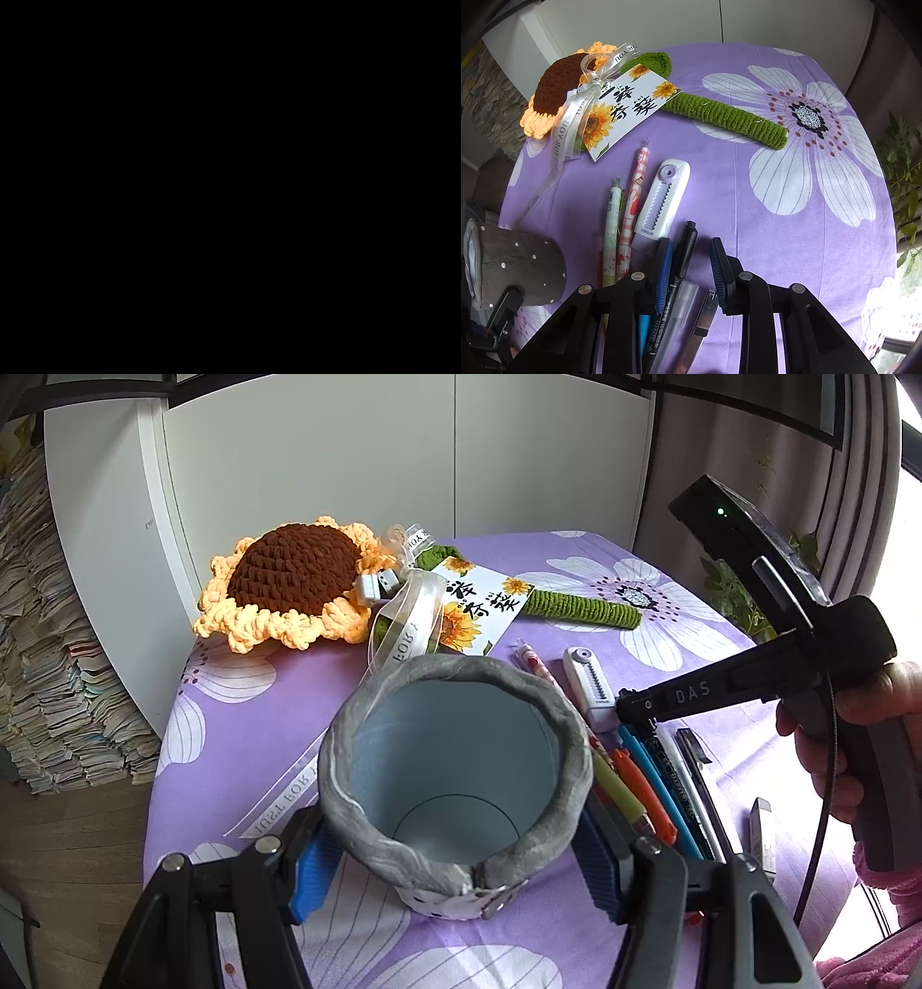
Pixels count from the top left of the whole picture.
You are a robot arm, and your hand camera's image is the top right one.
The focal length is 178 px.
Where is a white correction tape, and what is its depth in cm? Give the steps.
Location: (663, 198)
Opposite edges: (648, 238), (678, 159)
Size in the image = √((678 - 648)² + (238 - 159)²) = 85 px
Real size ≈ 6.6 cm
Distance from the camera = focal length · real size / size in the image = 178 · 6.6 / 85 = 13.8 cm
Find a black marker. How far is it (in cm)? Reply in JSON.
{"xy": [683, 259], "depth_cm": 12.0}
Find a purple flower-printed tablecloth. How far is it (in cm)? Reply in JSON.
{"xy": [749, 201], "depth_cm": 13.8}
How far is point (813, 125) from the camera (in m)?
0.157
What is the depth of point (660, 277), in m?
0.080
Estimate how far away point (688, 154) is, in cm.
16.0
